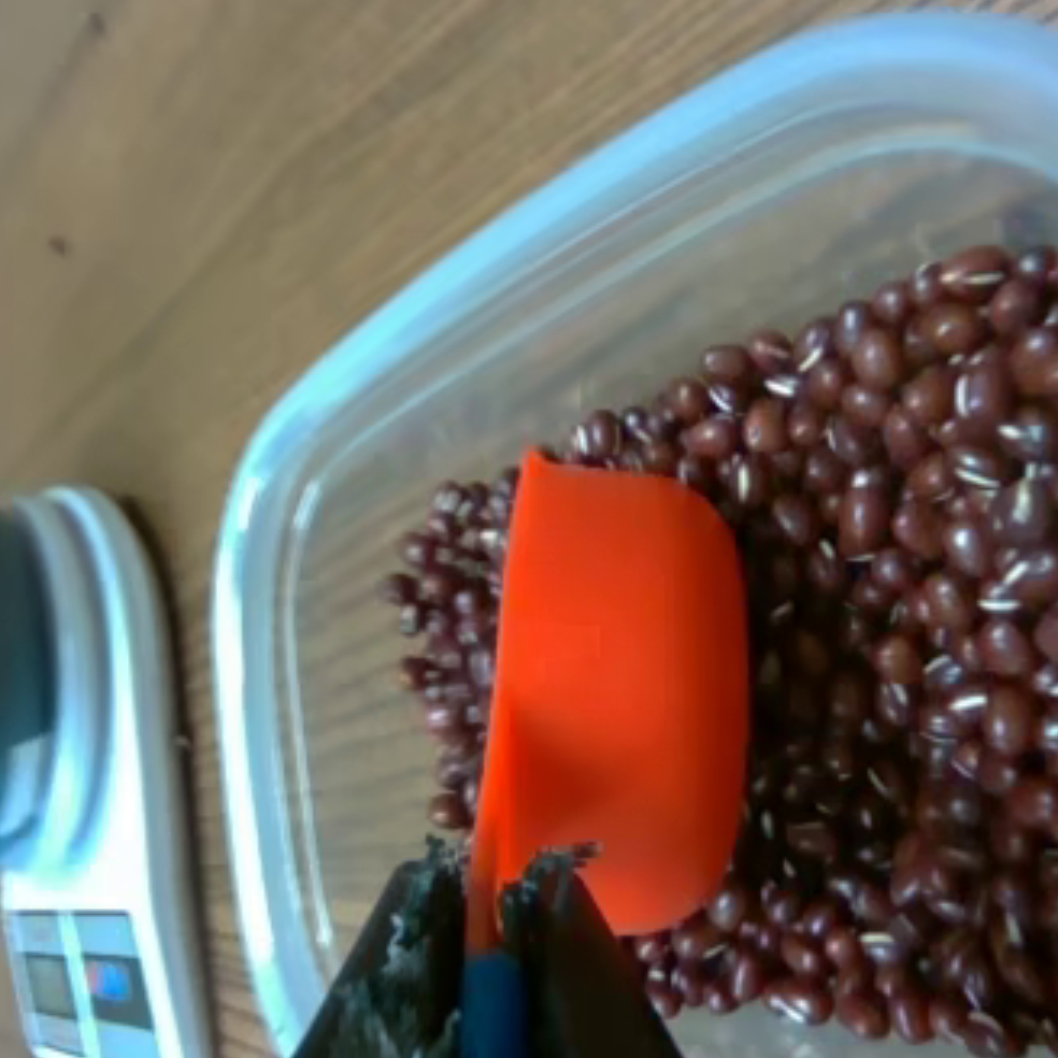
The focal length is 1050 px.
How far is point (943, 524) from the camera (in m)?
0.126
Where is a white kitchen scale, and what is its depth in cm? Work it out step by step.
Pixel: (95, 885)
Opposite edges: (3, 807), (180, 788)
Apparent size = sqrt((180 - 3)**2 + (807 - 788)**2) = 178 px
Physical size ~ 5.7 cm
Depth = focal length * physical size / apparent size = 1050 * 5.7 / 178 = 33.6 cm
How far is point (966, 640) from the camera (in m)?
0.126
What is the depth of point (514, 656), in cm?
11.8
